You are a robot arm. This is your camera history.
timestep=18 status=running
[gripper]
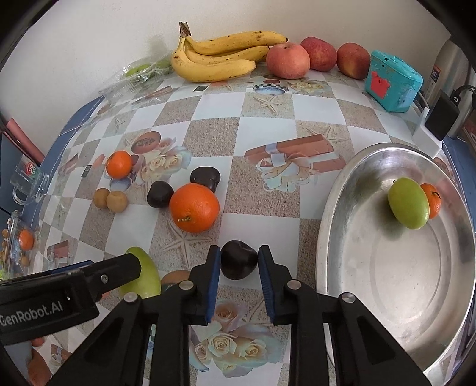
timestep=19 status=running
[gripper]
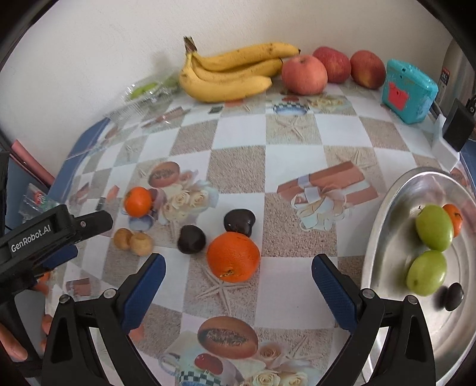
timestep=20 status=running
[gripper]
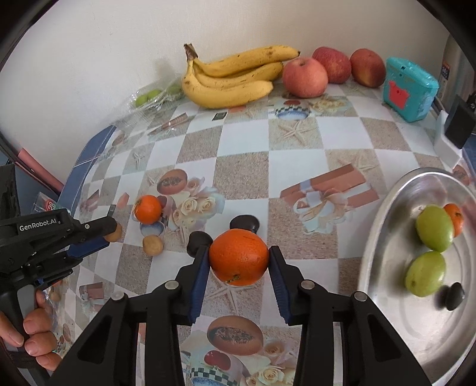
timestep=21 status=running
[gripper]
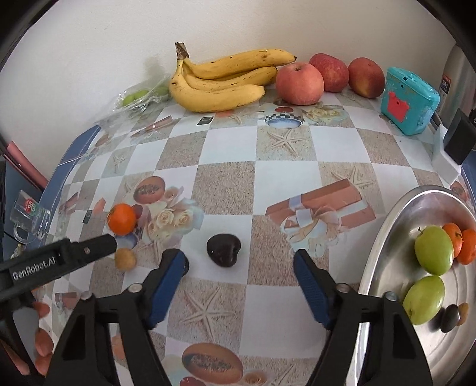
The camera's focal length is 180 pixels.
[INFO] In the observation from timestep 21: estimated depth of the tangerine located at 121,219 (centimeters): 16.5
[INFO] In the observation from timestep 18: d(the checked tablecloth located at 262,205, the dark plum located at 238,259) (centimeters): 5.6
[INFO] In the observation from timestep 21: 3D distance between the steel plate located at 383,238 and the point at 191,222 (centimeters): 16.7
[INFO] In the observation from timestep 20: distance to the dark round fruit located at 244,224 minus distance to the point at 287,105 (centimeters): -7.8
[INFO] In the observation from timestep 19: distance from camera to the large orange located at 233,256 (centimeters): 12.1
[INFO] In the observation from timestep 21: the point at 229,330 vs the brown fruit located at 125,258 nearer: point at 229,330
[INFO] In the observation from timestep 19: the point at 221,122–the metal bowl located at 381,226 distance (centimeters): 22.5
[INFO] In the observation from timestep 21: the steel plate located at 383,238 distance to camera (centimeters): 9.7
